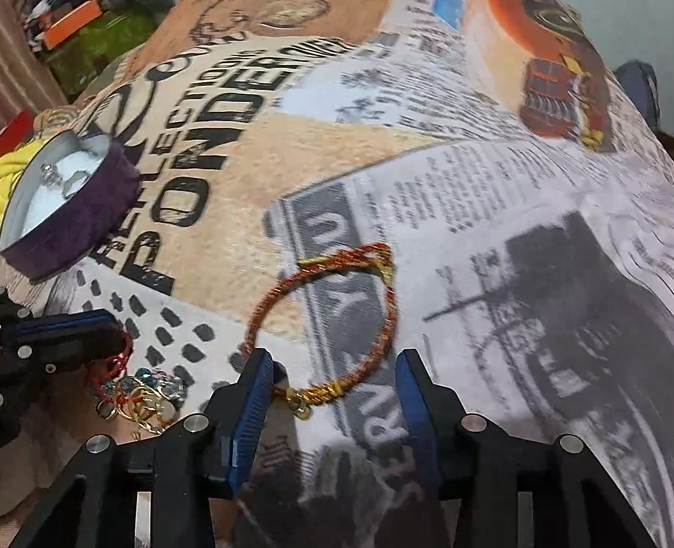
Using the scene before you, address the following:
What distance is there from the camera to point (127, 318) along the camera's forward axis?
5.40 inches

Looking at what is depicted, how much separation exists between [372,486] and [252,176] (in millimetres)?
141

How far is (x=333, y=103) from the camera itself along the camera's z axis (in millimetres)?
171

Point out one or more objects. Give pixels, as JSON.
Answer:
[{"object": "red-gold bracelet", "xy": [336, 319]}]

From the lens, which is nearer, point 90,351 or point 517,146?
point 90,351

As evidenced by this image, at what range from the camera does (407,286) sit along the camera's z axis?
0.431 feet

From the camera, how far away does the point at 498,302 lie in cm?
12.4

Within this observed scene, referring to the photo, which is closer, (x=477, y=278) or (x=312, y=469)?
(x=312, y=469)

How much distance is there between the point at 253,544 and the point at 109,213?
177 mm

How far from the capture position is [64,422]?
0.109 meters

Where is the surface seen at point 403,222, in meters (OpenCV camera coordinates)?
(0.028, -0.022, 0.138)

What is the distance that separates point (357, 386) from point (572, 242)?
113 millimetres

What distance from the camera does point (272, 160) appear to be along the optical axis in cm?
15.4

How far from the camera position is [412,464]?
4.03 inches

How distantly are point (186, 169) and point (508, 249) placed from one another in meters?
0.164

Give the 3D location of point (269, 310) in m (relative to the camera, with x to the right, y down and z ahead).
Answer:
(-0.028, 0.015, 0.136)

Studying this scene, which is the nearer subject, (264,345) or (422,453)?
(422,453)

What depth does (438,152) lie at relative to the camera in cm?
14.4
